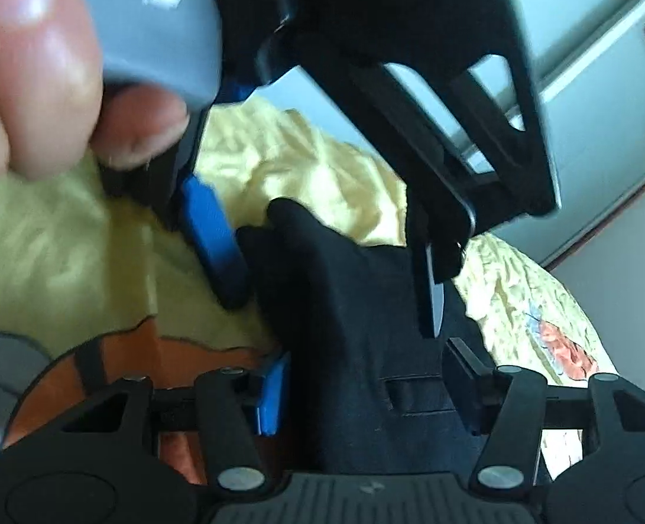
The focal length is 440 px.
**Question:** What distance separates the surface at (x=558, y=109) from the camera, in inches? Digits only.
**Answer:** 36.6

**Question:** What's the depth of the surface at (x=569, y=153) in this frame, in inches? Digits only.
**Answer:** 42.3

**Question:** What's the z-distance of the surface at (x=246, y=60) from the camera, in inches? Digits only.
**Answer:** 4.5

